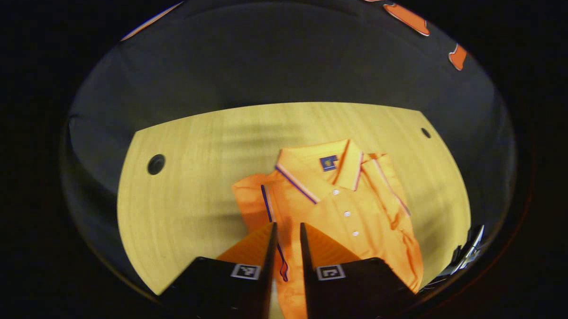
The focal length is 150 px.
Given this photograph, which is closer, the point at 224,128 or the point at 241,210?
the point at 241,210

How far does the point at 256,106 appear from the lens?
14.62 inches

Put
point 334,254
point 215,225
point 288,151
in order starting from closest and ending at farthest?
point 334,254 → point 215,225 → point 288,151

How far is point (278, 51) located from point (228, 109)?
0.211 meters

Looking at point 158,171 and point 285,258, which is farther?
point 158,171

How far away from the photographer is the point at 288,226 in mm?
206

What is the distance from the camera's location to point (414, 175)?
0.907 feet

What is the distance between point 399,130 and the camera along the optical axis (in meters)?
0.365

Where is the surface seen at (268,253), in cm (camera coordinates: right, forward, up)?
(-1.2, 8.9, -7.6)

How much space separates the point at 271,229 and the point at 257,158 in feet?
0.578

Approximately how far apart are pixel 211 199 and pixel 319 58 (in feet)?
1.233

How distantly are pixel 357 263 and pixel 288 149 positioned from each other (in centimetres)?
24.8

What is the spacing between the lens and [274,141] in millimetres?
311

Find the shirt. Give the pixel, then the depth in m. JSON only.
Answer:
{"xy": [359, 212], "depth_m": 0.228}

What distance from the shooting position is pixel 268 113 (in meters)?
0.358

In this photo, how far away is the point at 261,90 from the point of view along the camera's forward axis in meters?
0.322

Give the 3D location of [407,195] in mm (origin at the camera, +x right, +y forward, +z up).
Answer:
(273, 246, -89)

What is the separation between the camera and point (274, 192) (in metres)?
0.241
